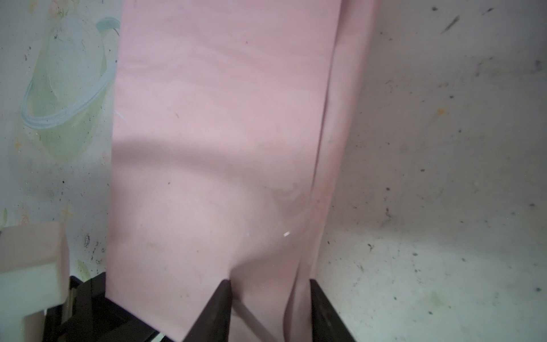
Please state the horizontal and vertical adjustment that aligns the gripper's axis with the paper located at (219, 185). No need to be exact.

left 2 cm / up 5 cm

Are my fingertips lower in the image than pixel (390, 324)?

no

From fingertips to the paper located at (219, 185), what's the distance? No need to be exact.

5 cm

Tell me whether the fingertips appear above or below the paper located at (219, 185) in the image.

below

